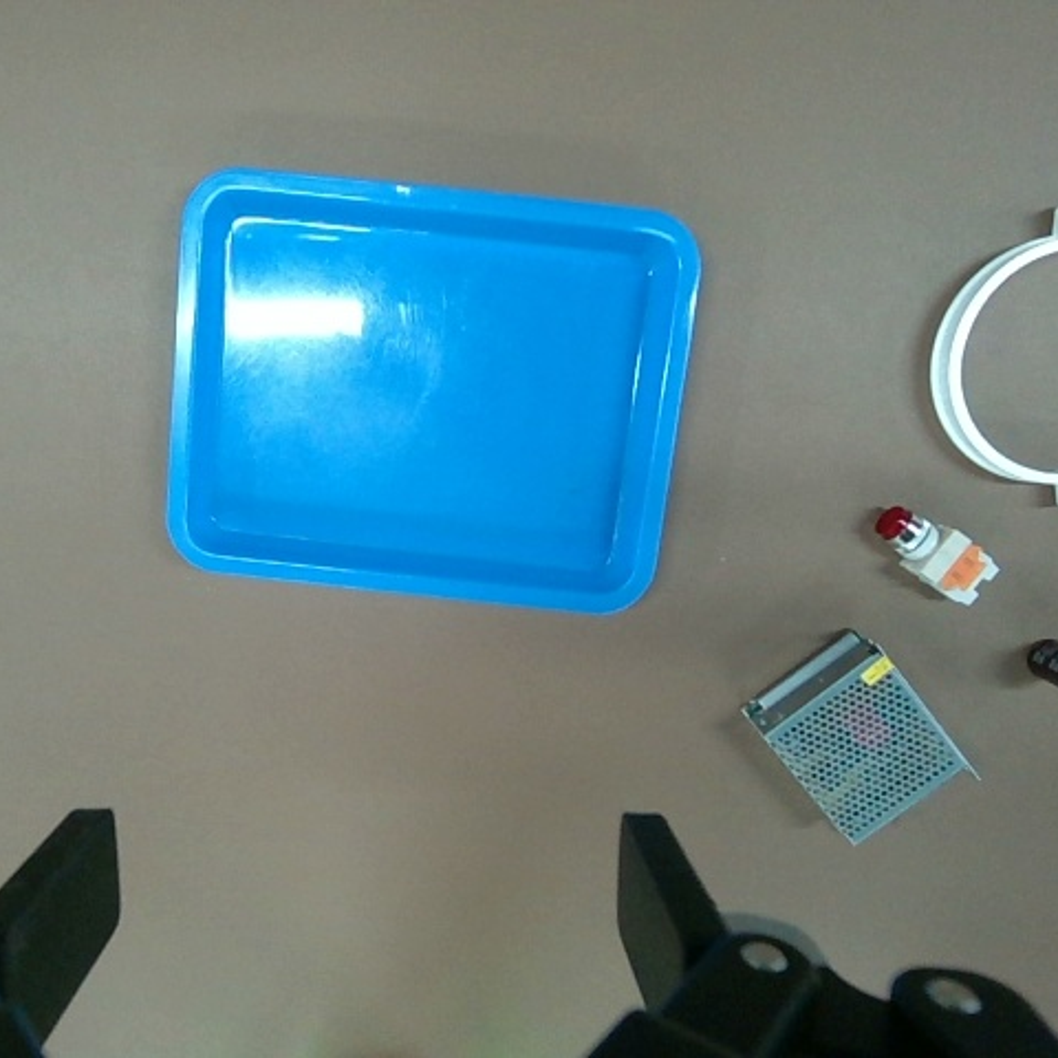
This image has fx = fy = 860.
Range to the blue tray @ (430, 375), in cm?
58.8 centimetres.
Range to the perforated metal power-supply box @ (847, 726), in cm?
58.9 centimetres.
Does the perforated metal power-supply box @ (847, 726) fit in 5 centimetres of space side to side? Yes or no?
No.
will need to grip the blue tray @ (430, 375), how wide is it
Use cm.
33.3 centimetres.
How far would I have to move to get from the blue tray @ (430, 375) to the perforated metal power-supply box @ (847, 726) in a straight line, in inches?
14.8 inches.
